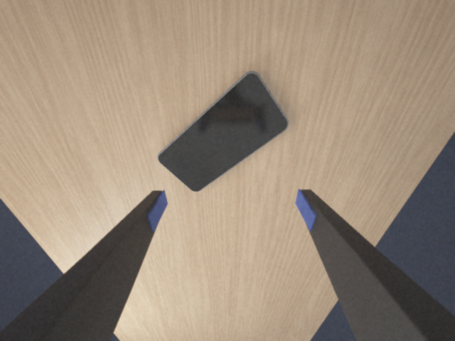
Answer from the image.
fingertip distance (the phone): 8.7 cm
point (102, 158) camera range: 21.3 cm
point (202, 219) separation from fingertips: 15.9 cm
point (139, 5) depth along approach from the jaw tips: 9.2 cm
TCP aim correction toward point (139, 5): 7.7 cm left, 12.7 cm up
point (102, 158) left/right of gripper: left
